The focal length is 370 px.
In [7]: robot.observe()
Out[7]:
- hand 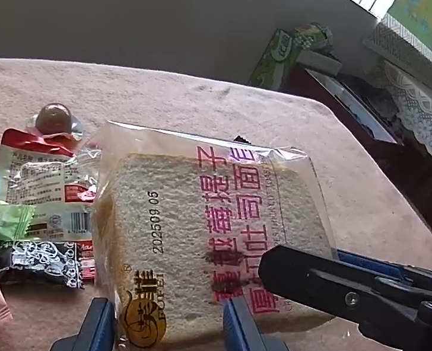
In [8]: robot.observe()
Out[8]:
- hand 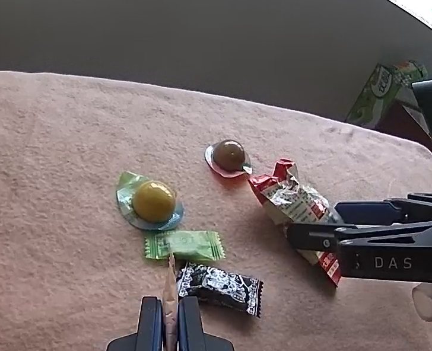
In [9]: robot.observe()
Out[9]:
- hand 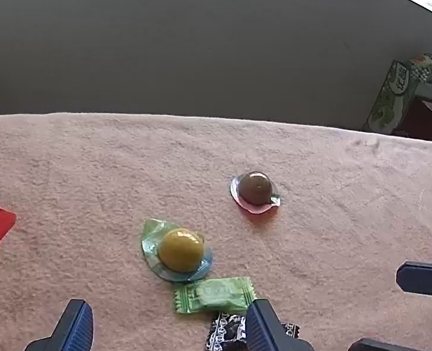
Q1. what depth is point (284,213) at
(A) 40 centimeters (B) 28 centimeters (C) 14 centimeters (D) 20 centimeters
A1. (B)

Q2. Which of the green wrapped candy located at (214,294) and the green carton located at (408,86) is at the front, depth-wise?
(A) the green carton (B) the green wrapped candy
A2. (B)

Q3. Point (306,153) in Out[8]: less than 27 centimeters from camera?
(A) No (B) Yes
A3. (A)

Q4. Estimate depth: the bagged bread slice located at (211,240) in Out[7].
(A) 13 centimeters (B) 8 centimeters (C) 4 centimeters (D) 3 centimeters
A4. (A)

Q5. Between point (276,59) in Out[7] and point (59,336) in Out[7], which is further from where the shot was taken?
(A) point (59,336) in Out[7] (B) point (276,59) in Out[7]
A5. (B)

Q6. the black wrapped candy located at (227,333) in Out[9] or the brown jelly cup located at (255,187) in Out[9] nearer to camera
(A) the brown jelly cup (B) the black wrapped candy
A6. (B)

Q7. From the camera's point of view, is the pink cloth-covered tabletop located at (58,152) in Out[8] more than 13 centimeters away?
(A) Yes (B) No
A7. (A)

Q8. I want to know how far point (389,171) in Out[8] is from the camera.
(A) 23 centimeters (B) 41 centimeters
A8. (B)

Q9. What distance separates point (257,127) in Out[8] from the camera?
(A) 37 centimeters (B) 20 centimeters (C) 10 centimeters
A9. (A)

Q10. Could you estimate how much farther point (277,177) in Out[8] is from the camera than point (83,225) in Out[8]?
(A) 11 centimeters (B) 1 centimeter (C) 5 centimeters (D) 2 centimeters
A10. (C)

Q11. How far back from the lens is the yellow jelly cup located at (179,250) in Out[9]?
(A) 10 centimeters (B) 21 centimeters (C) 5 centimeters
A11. (B)

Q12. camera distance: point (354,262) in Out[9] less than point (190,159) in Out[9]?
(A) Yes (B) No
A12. (A)

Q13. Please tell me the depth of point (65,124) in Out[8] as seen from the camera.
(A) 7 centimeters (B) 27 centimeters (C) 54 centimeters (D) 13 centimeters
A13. (B)

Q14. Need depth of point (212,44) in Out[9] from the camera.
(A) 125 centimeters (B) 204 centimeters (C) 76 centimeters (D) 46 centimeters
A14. (C)

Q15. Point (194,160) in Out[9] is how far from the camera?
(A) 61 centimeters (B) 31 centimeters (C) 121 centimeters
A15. (B)

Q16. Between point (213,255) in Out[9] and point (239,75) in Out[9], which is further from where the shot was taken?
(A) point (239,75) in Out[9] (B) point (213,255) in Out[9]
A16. (A)

